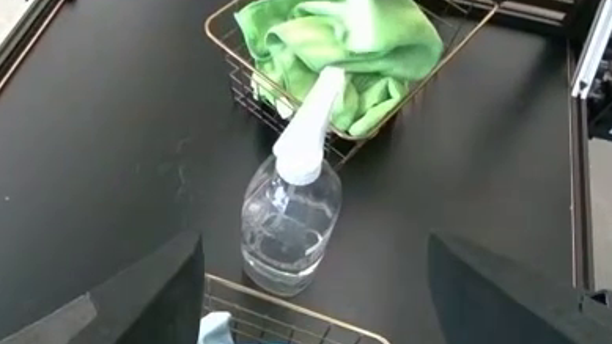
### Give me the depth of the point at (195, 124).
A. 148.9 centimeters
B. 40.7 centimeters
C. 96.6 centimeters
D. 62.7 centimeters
D. 62.7 centimeters

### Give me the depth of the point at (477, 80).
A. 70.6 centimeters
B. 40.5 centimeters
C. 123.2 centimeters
A. 70.6 centimeters

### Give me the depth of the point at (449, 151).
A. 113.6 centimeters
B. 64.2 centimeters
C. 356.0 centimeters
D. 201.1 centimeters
B. 64.2 centimeters

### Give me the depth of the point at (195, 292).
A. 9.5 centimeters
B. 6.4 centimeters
A. 9.5 centimeters

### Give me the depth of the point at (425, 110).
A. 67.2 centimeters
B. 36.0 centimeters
A. 67.2 centimeters

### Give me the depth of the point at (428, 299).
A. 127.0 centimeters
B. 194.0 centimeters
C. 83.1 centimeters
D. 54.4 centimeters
D. 54.4 centimeters

